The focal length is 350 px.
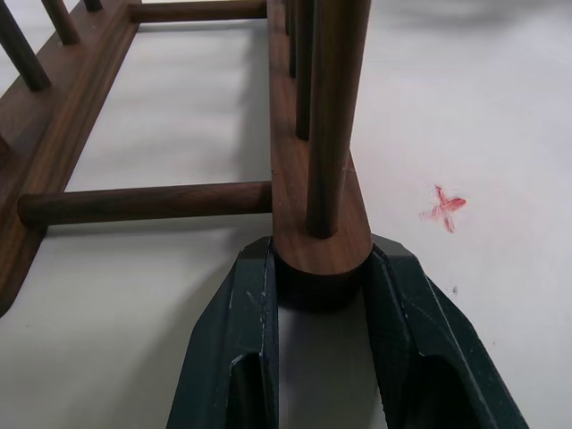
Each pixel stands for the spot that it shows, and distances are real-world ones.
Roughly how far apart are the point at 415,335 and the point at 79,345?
8.2 centimetres

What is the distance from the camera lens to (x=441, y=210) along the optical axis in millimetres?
120

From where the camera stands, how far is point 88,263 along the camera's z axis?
106mm

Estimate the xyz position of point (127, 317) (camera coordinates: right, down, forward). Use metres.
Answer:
(-0.043, 0.027, 0.095)

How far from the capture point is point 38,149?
0.12m

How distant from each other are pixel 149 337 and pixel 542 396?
0.321 feet

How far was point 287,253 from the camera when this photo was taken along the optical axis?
3.27 inches

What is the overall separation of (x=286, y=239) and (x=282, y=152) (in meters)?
0.03

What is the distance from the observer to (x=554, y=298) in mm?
100

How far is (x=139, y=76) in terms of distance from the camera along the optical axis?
17.9cm

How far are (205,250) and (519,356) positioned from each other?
3.56 inches

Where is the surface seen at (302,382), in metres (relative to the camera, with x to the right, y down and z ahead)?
(0.004, 0.040, 0.084)

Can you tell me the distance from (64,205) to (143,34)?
0.15 m

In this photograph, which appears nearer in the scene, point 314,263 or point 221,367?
point 221,367

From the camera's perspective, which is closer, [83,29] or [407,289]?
[407,289]

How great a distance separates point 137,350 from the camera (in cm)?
8.9

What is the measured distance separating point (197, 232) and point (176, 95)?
86mm

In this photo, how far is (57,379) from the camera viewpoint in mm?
85

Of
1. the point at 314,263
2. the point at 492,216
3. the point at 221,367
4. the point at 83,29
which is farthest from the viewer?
the point at 83,29

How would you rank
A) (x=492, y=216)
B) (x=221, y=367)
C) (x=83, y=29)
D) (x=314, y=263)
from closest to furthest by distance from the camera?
(x=221, y=367)
(x=314, y=263)
(x=492, y=216)
(x=83, y=29)

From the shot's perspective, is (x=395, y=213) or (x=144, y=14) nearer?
(x=395, y=213)

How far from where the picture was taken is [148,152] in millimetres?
140

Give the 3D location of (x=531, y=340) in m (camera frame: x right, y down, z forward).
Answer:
(0.065, 0.033, 0.092)
